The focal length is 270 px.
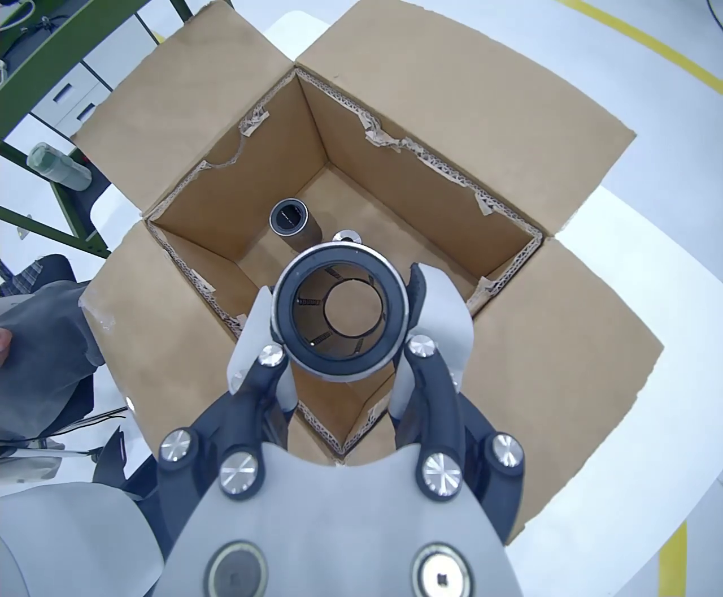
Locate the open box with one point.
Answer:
(395, 187)

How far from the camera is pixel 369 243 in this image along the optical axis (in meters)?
0.382

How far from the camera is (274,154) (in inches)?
13.11

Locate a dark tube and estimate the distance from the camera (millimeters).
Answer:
(289, 218), 359 millimeters

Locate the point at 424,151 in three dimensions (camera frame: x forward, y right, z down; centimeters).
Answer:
(23.2, 6.5, -11.9)

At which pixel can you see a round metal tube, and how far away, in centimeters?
(339, 310), 37.0 centimeters

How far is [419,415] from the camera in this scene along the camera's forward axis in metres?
0.072

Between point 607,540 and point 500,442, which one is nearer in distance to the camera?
point 500,442

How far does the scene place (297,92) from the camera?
295 mm

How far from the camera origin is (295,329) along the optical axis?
10.0cm

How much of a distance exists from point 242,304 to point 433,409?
258 mm

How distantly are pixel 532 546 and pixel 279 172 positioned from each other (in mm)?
562

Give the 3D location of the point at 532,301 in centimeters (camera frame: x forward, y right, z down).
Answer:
(19.1, 13.4, 1.0)

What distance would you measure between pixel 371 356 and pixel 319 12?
2.026 metres

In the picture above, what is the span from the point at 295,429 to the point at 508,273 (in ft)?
0.660

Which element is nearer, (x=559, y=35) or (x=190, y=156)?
(x=190, y=156)

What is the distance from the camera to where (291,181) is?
38.8 centimetres

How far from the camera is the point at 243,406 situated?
7.3 centimetres

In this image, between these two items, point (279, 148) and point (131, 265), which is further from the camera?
point (279, 148)

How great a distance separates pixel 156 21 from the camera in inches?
62.30
